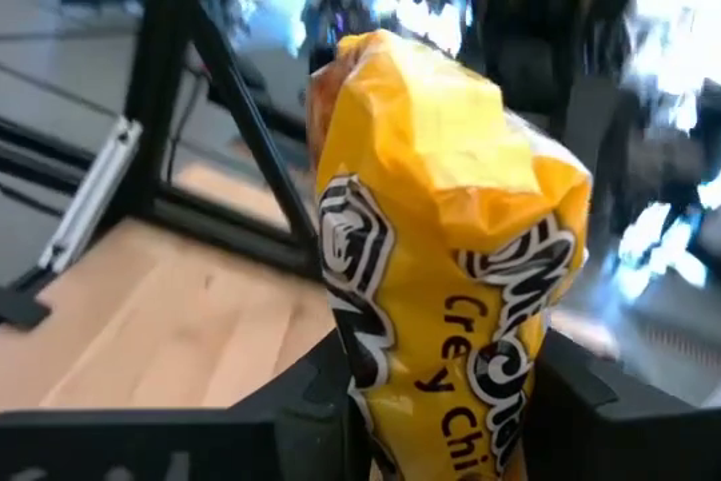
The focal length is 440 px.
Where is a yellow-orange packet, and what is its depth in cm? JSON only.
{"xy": [442, 267], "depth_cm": 6.4}
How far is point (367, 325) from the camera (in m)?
0.070
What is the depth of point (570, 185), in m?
0.065
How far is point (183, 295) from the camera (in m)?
0.408
